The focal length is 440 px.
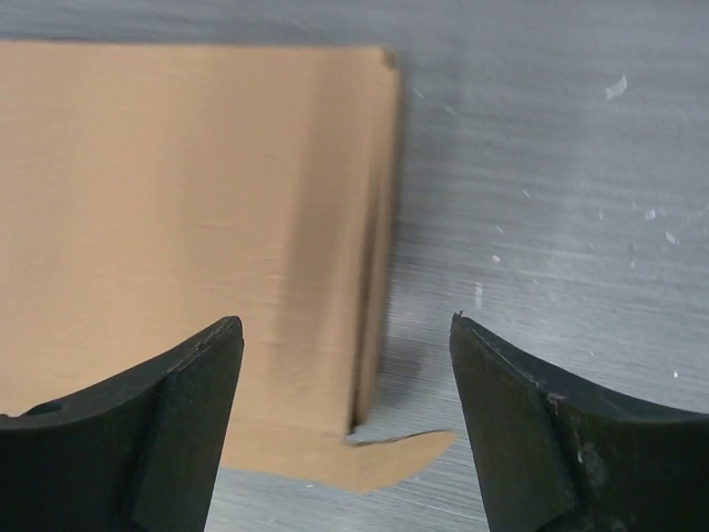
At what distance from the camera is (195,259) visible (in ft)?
0.707

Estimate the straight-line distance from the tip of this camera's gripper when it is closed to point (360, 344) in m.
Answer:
0.059

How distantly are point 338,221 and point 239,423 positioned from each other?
11.3cm

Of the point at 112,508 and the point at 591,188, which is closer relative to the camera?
the point at 112,508

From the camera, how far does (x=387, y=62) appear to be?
0.194 m

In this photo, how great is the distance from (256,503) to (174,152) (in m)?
0.253

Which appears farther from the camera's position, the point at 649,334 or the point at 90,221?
the point at 649,334

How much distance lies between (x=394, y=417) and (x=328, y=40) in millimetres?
239

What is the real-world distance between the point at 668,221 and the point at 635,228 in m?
0.017

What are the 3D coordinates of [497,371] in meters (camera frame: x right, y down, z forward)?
(0.035, 0.023, 0.100)

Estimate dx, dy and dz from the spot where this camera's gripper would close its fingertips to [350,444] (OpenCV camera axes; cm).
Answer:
(0.3, 6.3, 5.3)

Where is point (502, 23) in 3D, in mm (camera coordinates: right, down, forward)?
(85, -137, 238)

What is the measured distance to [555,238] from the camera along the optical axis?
0.252 metres

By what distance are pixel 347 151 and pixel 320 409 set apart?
0.121m

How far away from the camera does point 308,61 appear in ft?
0.650

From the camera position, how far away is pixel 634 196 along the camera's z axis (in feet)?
0.792

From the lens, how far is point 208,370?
0.378ft

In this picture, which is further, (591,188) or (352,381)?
(591,188)

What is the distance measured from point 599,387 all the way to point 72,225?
24.6 centimetres

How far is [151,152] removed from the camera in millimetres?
217

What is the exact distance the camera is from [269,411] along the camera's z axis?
21.1cm

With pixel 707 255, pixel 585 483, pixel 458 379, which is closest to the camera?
pixel 585 483

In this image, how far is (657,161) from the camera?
23.6 centimetres

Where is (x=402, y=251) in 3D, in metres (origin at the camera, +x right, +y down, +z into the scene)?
(0.033, -0.012, 0.269)

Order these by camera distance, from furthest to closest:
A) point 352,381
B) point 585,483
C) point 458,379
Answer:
point 352,381 > point 458,379 > point 585,483

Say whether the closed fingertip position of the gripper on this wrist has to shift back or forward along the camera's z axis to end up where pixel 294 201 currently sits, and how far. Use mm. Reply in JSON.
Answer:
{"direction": "forward", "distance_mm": 56}

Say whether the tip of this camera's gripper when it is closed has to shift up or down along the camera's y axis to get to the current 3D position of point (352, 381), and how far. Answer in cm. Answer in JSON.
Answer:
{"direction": "down", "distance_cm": 3.4}
